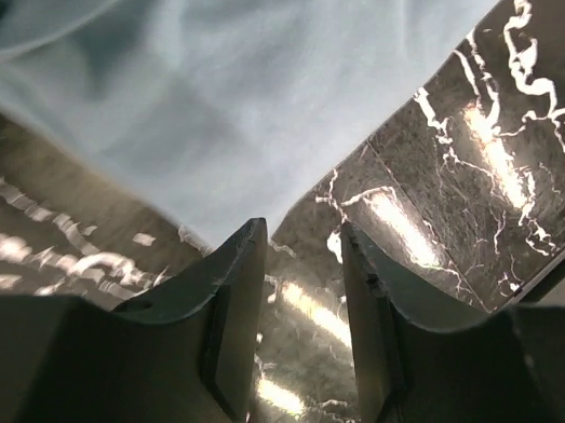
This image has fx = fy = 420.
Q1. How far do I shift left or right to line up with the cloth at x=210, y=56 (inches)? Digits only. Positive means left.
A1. +1.6

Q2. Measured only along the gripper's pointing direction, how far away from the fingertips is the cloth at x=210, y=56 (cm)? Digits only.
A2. 7.7

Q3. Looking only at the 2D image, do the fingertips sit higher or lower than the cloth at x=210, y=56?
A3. lower

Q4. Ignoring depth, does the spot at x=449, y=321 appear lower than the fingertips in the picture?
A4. yes

